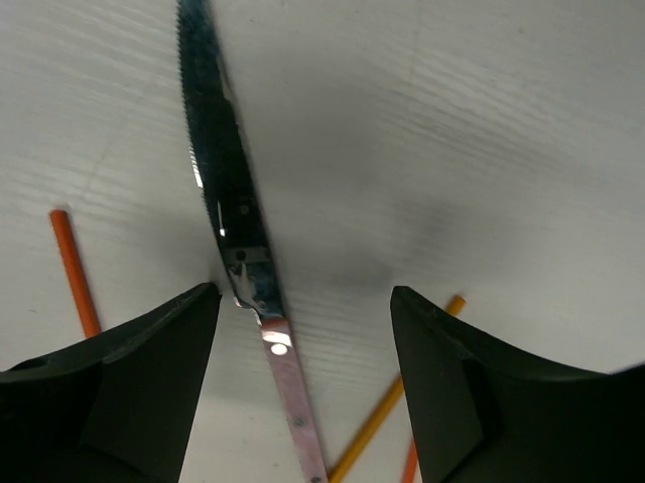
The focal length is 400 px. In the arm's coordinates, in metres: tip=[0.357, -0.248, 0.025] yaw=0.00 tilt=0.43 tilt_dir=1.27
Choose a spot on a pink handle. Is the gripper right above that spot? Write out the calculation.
Pink handle: pixel (294, 408)
Spot straight below the gripper: (302, 286)
Gap right in the image ≈ -0.005 m
Gap up in the image ≈ -0.068 m
Image right, in the arm's axes = (cos(yaw), sin(yaw)) = (cos(0.00), sin(0.00)) = (1.000, 0.000)
Image up, in the arm's axes = (-sin(yaw), cos(yaw)) = (0.000, 1.000)
Move = gap right × image right + gap up × image up = -0.005 × (1.000, 0.000) + (-0.068) × (0.000, 1.000) = (-0.005, -0.068) m
New position = tip + move = (0.357, -0.248) + (-0.005, -0.068) = (0.352, -0.316) m
Length of the move = √((-0.005)² + (-0.068)²) = 0.068 m
Lined up (within 0.02 m)? 0.068 ≥ 0.02, so no
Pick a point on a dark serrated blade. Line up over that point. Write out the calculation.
Dark serrated blade: pixel (217, 171)
Spot straight below the gripper: (302, 286)
Gap right in the image ≈ -0.028 m
Gap up in the image ≈ 0.046 m
Image right, in the arm's axes = (cos(yaw), sin(yaw)) = (cos(0.00), sin(0.00)) = (1.000, 0.000)
Image up, in the arm's axes = (-sin(yaw), cos(yaw)) = (0.000, 1.000)
Move = gap right × image right + gap up × image up = -0.028 × (1.000, 0.000) + 0.046 × (0.000, 1.000) = (-0.028, 0.046) m
New position = tip + move = (0.357, -0.248) + (-0.028, 0.046) = (0.329, -0.202) m
Length of the move = √((-0.028)² + 0.046²) = 0.054 m
Lined up already (within 0.02 m)? 0.054 ≥ 0.02, so no
